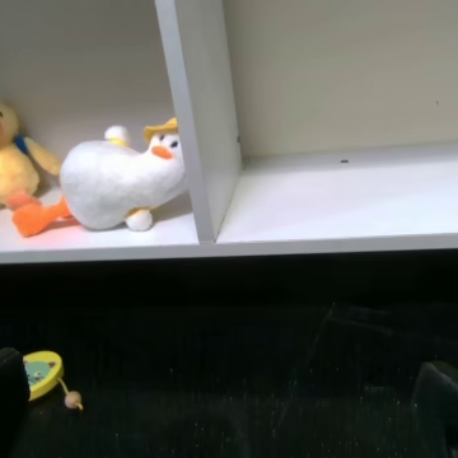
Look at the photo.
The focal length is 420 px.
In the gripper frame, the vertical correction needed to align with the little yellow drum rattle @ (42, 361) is 184 millimetres down.
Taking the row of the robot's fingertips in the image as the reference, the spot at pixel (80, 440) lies below it.
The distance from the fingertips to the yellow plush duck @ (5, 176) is 416 millimetres.
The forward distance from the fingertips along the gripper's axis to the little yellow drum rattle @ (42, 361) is 176 millimetres.
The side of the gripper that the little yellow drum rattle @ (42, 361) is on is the left.
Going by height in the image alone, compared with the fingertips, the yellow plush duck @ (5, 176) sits higher.
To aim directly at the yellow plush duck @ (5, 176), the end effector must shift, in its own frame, down.
